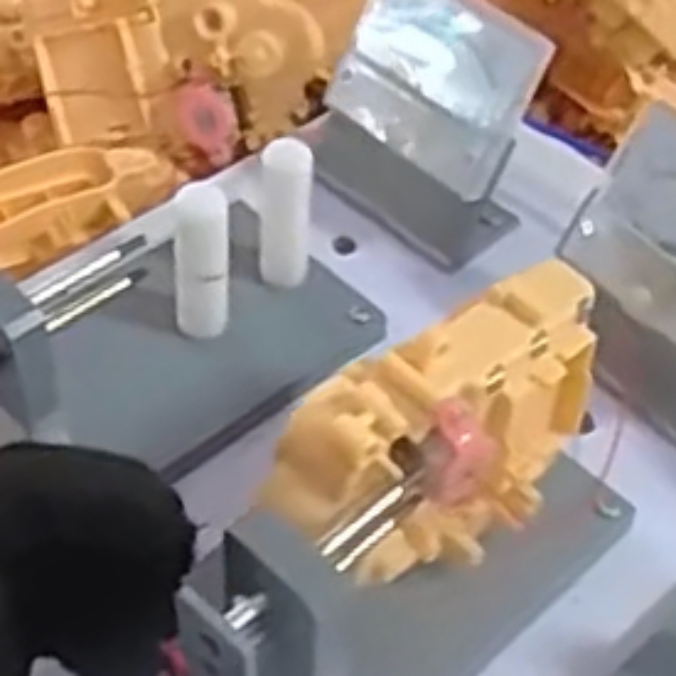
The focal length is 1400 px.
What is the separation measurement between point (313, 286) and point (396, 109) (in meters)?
0.063

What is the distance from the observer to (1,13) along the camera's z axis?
49.8 centimetres

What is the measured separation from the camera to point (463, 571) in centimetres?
37.1

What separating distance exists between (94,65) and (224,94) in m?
0.050

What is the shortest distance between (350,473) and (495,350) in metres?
0.047

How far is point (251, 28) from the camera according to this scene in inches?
18.60

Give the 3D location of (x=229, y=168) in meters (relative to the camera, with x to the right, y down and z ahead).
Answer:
(-0.037, -0.059, 0.482)

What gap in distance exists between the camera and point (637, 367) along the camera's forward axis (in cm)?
41.6

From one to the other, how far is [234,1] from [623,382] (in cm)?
18.5

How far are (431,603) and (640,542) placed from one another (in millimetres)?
63

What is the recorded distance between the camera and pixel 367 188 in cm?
47.0

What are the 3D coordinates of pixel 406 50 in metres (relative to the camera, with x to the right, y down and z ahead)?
(0.022, -0.091, 0.437)

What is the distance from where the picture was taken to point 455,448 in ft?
1.008

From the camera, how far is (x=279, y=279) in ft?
1.419

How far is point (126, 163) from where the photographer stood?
479 mm

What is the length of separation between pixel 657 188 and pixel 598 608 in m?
0.119

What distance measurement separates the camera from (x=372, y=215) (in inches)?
18.47

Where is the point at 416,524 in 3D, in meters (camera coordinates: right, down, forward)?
(0.018, 0.042, 0.321)
